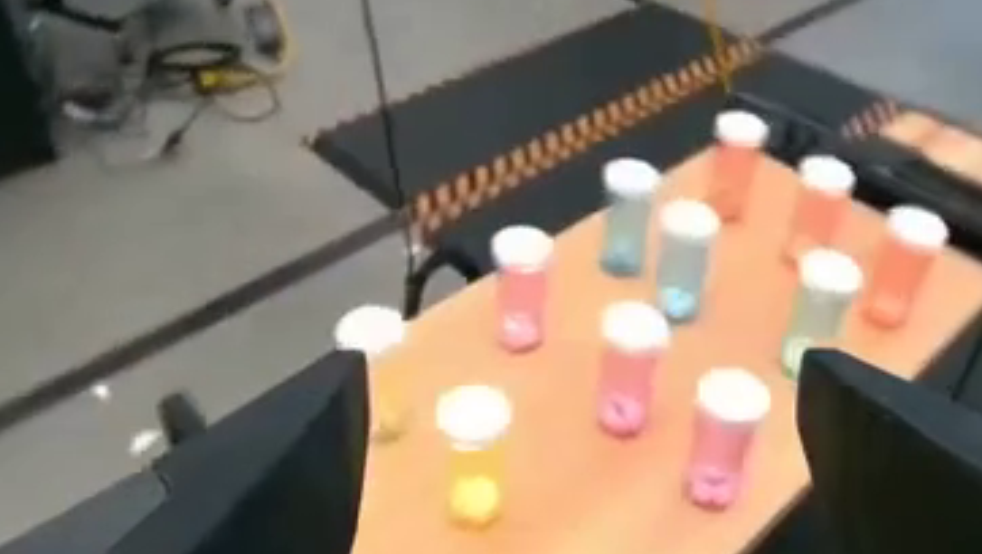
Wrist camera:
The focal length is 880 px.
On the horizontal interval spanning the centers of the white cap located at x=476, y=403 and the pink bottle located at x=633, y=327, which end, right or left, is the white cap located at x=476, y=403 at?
Left
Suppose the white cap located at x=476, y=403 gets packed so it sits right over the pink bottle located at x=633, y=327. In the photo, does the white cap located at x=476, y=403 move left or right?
Right
